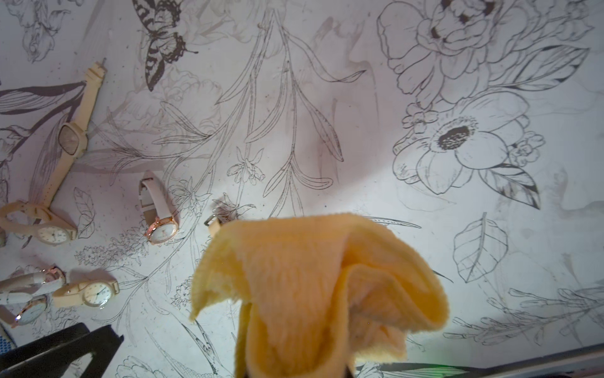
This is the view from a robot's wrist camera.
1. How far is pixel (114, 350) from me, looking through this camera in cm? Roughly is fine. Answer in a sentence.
Pixel (114, 350) lies at roughly 14 centimeters from the camera.
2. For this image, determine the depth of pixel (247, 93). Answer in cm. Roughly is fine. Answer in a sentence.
The distance between the lens and pixel (247, 93) is 20 centimeters.
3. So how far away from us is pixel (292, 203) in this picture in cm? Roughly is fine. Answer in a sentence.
In this image, the depth of pixel (292, 203) is roughly 21 centimeters.
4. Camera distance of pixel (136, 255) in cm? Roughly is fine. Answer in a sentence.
Seen from the camera, pixel (136, 255) lies at a depth of 27 centimeters.
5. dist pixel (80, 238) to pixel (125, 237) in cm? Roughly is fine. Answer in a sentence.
The actual distance between pixel (80, 238) and pixel (125, 237) is close to 8 centimeters.
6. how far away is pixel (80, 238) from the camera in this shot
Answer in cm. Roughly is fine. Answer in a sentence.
From the lens, pixel (80, 238) is about 28 centimeters away.
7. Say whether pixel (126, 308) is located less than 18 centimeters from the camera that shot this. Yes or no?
No.
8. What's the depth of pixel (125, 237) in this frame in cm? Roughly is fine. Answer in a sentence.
The distance between the lens and pixel (125, 237) is 26 centimeters.
